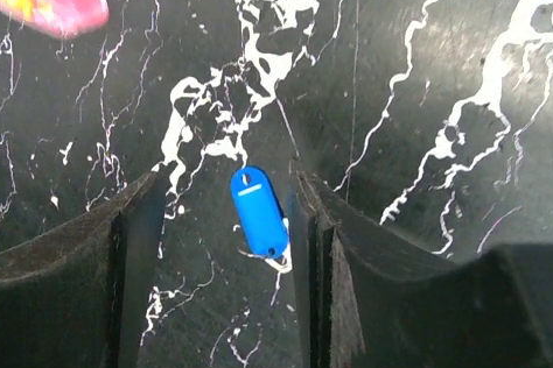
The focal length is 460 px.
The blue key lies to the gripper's right.
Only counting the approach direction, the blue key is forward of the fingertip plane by 0.03 meters.
